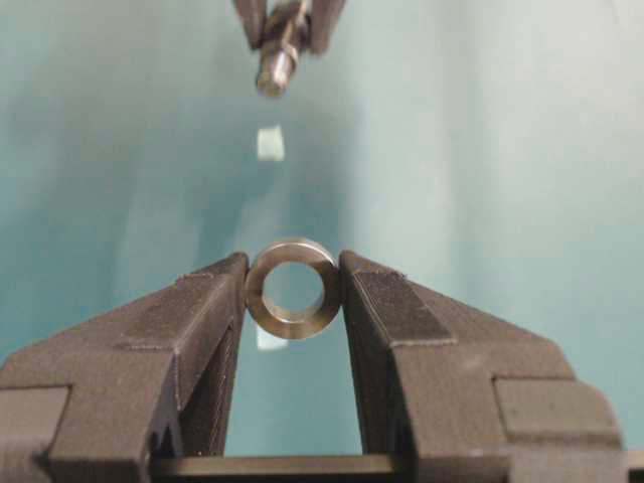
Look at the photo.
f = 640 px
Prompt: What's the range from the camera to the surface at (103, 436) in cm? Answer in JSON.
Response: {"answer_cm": 6.8}

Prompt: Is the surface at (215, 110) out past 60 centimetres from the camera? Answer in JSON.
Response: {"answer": false}

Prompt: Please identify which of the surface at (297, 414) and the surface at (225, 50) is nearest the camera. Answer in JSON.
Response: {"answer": "surface at (297, 414)"}

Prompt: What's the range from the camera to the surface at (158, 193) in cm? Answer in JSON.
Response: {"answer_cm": 28.4}

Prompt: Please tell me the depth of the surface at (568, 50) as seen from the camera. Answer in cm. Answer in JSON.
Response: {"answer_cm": 32.9}

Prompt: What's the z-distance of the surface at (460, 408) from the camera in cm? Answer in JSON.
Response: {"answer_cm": 7.2}

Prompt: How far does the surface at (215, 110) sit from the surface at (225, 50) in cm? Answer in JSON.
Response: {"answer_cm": 3.3}

